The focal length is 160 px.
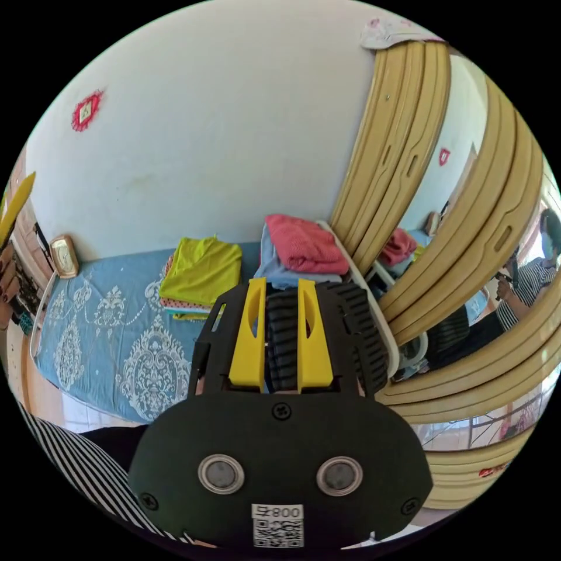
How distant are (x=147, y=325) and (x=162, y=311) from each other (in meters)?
0.10

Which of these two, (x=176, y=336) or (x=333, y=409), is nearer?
(x=333, y=409)

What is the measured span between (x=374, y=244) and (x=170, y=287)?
86.4 centimetres

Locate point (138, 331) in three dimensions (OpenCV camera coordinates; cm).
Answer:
(-67.2, 21.4, 57.2)

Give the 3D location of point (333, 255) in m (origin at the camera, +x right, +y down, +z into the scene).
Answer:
(0.188, -0.107, 0.569)

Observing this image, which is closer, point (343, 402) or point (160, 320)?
point (343, 402)

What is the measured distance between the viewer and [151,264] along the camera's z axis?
77.3cm

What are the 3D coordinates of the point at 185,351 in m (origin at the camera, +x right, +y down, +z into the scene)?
(-0.399, 0.274, 0.578)

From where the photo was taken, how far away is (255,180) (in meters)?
0.73

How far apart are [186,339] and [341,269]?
2.287 ft

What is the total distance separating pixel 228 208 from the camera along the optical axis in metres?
0.81

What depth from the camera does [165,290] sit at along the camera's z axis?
0.49m

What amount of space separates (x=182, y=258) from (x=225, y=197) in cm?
40.0

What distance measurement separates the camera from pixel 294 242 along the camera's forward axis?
52.8cm

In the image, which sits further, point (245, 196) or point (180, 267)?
point (245, 196)

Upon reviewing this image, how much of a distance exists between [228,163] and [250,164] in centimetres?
10.7

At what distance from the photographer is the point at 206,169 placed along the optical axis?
0.61m

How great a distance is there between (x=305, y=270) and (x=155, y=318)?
71.0 cm

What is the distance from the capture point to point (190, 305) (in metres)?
0.55

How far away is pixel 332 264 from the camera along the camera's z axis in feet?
1.91

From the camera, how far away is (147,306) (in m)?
0.65

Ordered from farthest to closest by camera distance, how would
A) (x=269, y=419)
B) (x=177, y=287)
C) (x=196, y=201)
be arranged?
1. (x=196, y=201)
2. (x=177, y=287)
3. (x=269, y=419)

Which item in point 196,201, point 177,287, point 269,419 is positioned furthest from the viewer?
point 196,201
